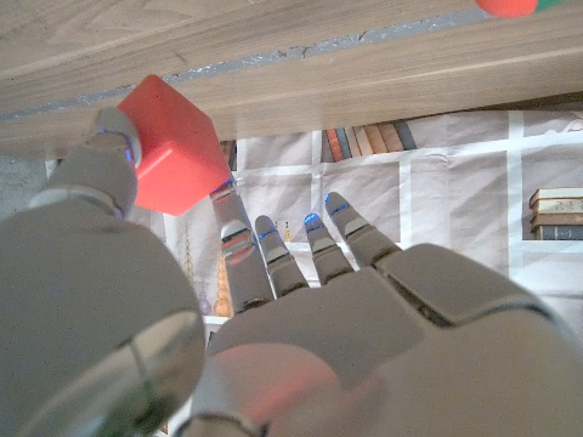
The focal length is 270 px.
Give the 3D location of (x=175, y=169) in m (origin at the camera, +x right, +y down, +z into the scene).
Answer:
(-0.052, -0.020, 0.122)

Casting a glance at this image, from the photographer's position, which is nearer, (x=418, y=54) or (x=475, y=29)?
(x=475, y=29)

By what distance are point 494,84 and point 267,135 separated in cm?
38.4

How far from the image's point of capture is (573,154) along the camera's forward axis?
398mm

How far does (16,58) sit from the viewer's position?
0.988 feet

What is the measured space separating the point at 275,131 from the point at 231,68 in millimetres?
241

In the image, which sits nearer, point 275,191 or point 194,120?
point 194,120

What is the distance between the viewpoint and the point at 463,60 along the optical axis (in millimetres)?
315

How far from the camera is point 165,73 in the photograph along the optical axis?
0.334 m

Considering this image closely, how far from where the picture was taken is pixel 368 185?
0.508 metres

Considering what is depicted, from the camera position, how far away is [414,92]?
1.297 ft

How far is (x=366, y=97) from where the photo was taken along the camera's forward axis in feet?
1.334

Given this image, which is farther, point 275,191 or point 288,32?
point 275,191

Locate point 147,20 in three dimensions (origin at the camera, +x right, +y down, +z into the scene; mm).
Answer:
(-129, -164, 246)

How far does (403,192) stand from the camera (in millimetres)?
485

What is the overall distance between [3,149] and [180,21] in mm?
751

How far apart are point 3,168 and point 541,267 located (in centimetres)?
122.8

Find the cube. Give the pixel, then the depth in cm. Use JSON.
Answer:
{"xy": [169, 145], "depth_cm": 11.4}
